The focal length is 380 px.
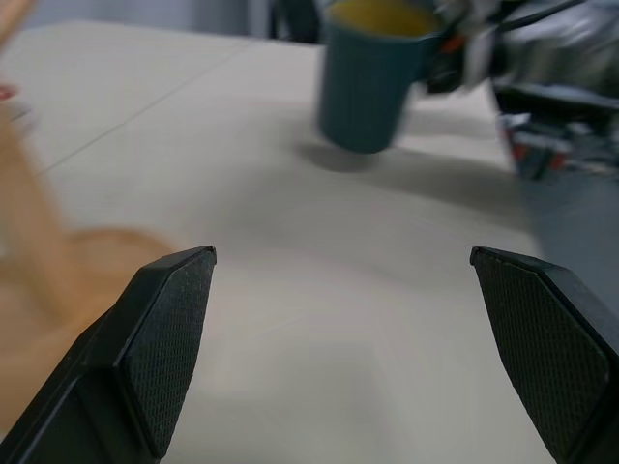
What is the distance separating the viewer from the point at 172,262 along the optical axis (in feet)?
0.271

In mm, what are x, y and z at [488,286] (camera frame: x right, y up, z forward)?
(44, -13, 94)

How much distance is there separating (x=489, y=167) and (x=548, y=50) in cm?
10.7

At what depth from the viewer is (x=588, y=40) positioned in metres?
0.317

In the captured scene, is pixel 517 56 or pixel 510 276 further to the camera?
pixel 517 56

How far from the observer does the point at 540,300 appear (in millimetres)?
73

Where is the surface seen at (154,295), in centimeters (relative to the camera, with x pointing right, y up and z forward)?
(-2.8, -1.1, 6.8)

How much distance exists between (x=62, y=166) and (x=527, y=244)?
15.17 inches

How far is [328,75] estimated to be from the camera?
0.328 meters

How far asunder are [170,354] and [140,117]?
413 millimetres

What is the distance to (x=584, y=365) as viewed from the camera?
0.061 metres

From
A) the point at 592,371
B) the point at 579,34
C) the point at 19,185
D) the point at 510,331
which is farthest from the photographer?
the point at 579,34

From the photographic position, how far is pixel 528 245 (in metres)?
0.272

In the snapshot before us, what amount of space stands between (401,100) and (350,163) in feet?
0.229

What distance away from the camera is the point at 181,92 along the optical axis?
48.2cm

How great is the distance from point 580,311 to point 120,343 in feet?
0.251

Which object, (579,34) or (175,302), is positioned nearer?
(175,302)

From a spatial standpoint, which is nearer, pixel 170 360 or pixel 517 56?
pixel 170 360

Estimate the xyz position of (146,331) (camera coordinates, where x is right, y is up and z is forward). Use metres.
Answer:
(-0.027, -0.016, 0.064)

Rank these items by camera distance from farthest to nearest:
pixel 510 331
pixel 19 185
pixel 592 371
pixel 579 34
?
pixel 579 34, pixel 19 185, pixel 510 331, pixel 592 371

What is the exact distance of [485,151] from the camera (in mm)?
388

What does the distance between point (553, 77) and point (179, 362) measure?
395 mm

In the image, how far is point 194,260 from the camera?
89 mm
